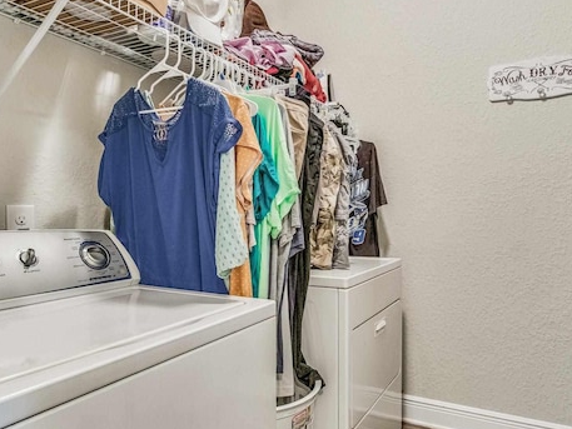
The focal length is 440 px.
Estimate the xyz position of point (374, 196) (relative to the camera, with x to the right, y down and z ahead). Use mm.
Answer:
(437, -86, 2108)

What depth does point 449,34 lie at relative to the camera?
6.74ft

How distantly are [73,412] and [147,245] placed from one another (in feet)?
2.39

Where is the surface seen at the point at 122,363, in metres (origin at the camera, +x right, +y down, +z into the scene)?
(-0.23, 0.21, 0.63)

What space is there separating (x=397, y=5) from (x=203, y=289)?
1.80 meters

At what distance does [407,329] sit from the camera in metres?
2.16

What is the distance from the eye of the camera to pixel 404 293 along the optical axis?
2168 millimetres

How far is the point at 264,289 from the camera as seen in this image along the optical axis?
4.01 feet

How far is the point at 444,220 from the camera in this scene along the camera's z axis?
2.07 metres

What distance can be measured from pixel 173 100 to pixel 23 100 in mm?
488

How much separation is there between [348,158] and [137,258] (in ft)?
3.18

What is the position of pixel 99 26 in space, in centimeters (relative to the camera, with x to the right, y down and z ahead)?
(-54, -55, 132)

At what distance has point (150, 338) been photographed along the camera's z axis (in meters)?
0.71

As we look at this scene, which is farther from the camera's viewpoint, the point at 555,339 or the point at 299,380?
the point at 555,339

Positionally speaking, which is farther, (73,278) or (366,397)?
(366,397)

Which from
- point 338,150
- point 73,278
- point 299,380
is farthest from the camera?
point 338,150

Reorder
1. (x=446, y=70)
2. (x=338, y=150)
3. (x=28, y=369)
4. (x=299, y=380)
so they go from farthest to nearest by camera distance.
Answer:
(x=446, y=70) > (x=338, y=150) > (x=299, y=380) > (x=28, y=369)

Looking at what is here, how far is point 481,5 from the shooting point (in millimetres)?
1985

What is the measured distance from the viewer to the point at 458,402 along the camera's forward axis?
2039mm

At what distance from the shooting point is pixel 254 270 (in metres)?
1.24

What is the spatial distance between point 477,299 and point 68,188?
1.76 m

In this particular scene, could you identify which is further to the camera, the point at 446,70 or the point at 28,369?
the point at 446,70

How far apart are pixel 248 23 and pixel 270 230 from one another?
1.29m
